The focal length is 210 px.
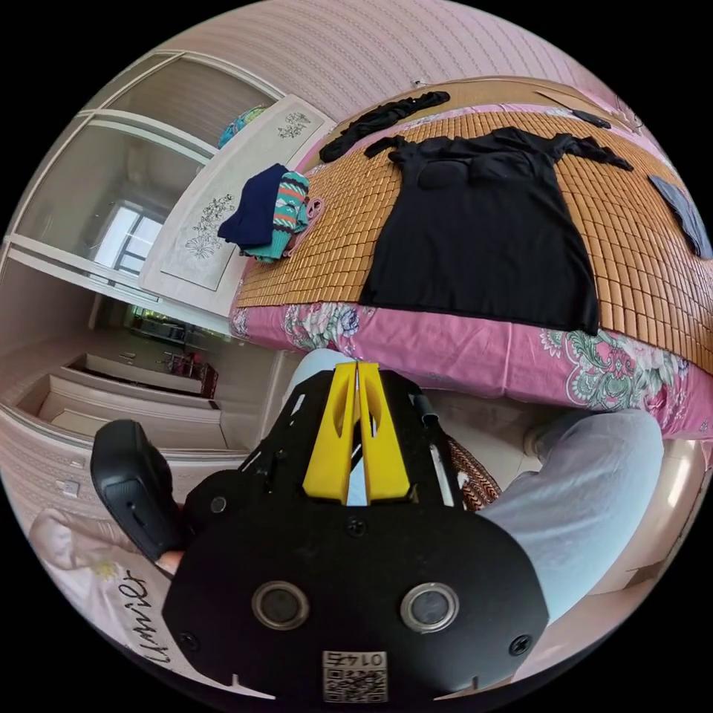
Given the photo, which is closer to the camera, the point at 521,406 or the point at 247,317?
the point at 521,406

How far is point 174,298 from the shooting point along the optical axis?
76.0cm

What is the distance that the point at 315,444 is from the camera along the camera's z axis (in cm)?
7.1

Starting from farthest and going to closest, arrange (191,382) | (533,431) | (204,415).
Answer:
(191,382), (204,415), (533,431)

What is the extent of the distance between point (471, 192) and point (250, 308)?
781mm

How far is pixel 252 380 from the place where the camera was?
172.4 cm

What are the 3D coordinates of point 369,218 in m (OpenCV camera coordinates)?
(0.036, -0.338, 0.416)

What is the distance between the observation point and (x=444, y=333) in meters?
0.269

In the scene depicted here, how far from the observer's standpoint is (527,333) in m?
0.198

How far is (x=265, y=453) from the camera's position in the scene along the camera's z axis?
0.221 feet

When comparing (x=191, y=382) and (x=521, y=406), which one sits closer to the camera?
(x=521, y=406)

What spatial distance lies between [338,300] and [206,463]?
157.2 cm

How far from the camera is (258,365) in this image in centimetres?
170.9

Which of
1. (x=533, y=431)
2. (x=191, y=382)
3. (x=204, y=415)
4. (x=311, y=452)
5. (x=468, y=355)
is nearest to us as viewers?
(x=311, y=452)

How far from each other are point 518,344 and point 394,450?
0.237m

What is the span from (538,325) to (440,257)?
0.583ft

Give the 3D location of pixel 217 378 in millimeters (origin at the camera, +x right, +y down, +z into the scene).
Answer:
(-1781, 187, 2383)

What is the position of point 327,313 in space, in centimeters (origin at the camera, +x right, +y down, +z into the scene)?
(-5.6, -10.4, 42.3)

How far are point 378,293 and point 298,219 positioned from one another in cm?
42.7

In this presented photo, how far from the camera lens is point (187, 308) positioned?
82.6cm

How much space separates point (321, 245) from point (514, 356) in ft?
1.689

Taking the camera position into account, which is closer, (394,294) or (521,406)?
(394,294)

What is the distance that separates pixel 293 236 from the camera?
0.571 m
